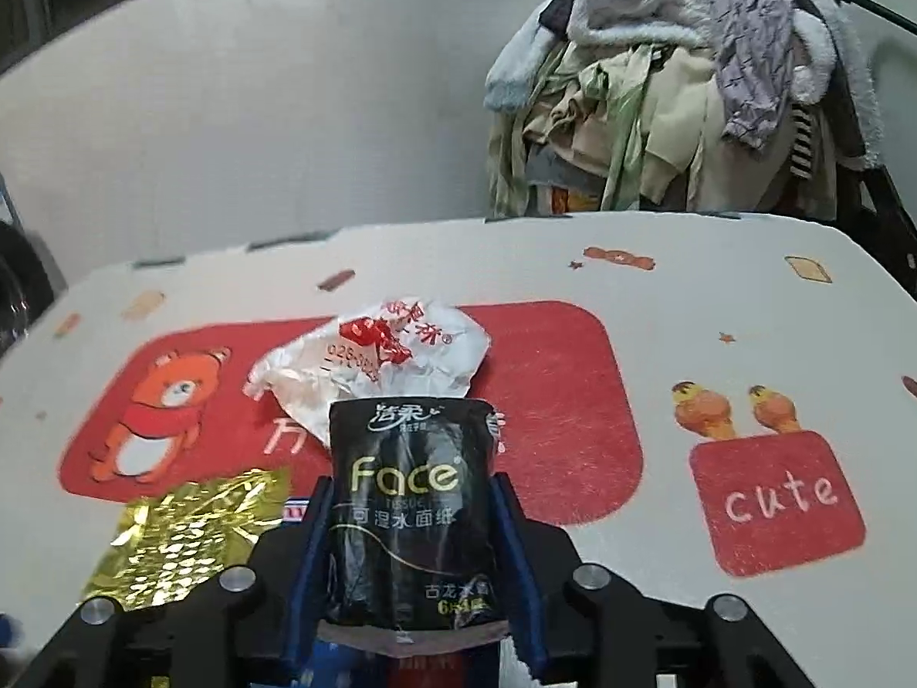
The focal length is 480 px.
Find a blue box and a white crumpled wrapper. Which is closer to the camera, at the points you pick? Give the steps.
Blue box: at (413, 682), depth ≈ 11.9 cm
White crumpled wrapper: at (374, 364), depth ≈ 24.8 cm
Comparison: 11.9 < 24.8
Closer to the camera: blue box
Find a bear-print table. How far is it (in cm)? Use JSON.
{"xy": [760, 310], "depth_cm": 27.7}
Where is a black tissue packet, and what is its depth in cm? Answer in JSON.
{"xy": [417, 496], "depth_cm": 10.7}
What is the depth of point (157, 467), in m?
0.261
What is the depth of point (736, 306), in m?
0.285
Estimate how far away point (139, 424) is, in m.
0.297
